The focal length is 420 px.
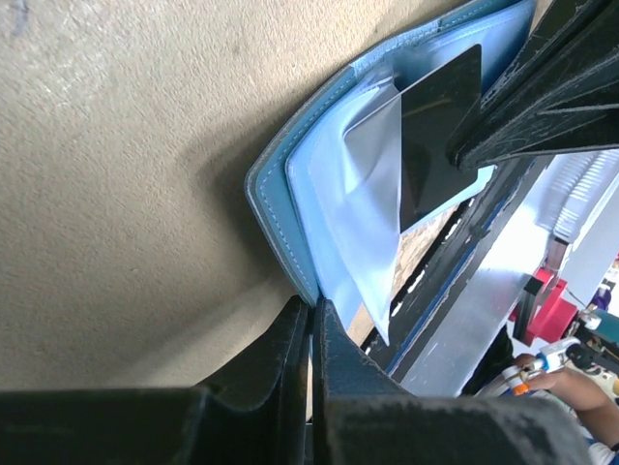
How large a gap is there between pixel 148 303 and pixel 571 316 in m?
1.035

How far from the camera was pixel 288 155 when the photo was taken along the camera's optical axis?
111 mm

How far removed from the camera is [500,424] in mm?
31

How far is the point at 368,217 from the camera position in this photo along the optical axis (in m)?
0.149

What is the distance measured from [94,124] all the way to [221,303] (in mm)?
74

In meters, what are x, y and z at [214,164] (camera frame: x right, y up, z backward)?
(-0.025, 0.018, -0.113)

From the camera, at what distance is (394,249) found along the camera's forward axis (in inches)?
6.66

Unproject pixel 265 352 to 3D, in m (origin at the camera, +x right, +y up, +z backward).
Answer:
(-0.010, -0.026, -0.092)

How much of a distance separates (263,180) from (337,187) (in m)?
0.031

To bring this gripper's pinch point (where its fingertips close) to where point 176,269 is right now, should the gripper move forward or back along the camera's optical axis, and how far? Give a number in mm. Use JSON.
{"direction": "back", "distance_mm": 28}

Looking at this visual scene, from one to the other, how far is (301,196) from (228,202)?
0.077 ft

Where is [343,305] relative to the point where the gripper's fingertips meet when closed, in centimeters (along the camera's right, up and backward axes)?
(1.2, -0.1, -0.2)

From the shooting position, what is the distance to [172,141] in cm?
10.1

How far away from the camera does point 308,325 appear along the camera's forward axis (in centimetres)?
12.5

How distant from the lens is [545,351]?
94.7 cm

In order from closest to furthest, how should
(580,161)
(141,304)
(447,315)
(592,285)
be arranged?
(141,304)
(447,315)
(580,161)
(592,285)

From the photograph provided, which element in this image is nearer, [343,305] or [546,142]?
[343,305]

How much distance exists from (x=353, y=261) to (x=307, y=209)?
3.8 cm

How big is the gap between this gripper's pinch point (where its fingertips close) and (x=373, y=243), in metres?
0.033

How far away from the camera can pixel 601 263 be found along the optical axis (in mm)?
2230

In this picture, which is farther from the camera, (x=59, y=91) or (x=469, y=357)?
(x=469, y=357)

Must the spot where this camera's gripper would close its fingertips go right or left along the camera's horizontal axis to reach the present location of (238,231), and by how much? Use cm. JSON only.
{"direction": "left", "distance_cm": 2.3}

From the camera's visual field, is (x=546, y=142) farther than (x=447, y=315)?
No

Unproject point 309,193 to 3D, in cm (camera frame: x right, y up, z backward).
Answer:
(0.0, 1.1, -11.7)

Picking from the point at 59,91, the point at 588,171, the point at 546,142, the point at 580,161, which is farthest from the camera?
the point at 588,171

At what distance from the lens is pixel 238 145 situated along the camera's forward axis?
116 mm
